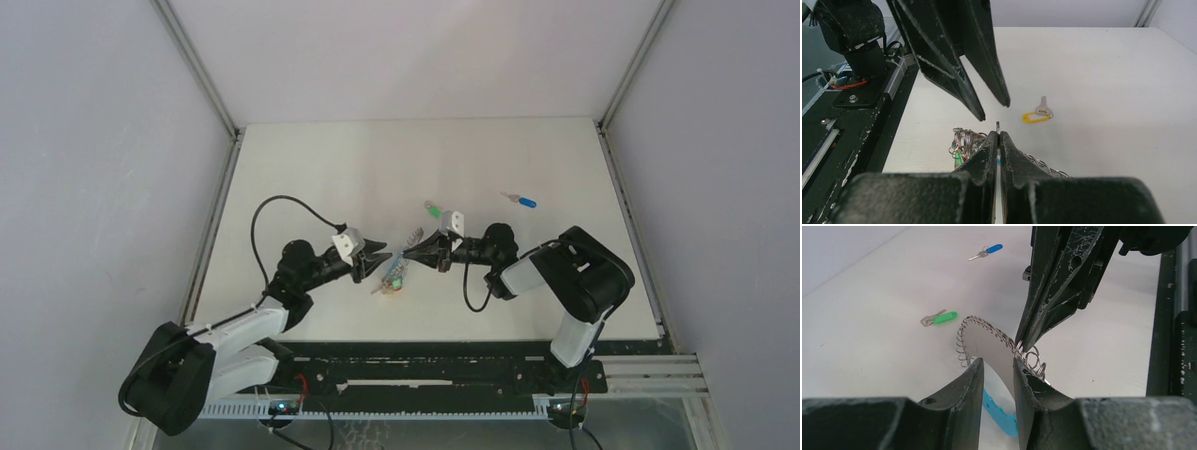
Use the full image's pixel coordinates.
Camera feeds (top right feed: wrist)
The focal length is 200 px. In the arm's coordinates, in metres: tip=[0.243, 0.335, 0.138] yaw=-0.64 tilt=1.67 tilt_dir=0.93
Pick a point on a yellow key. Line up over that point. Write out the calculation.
Yellow key: pixel (1036, 117)
Spot straight below the gripper: (999, 203)
Gap right in the image ≈ 0.065 m
Gap up in the image ≈ 0.146 m
Image right, in the arm's axes = (cos(yaw), sin(yaw)) = (cos(-0.64), sin(-0.64)) = (0.802, -0.597)
Image up, in the arm's axes = (-sin(yaw), cos(yaw)) = (0.597, 0.802)
Move = gap right × image right + gap up × image up = 0.065 × (0.802, -0.597) + 0.146 × (0.597, 0.802) = (0.139, 0.078) m
Goal = tip + move = (0.243, 0.335) + (0.139, 0.078) = (0.382, 0.413) m
Length of the move = √(0.139² + 0.078²) = 0.159 m
Lined up to begin with (within 0.02 m)? 0.159 ≥ 0.02, so no
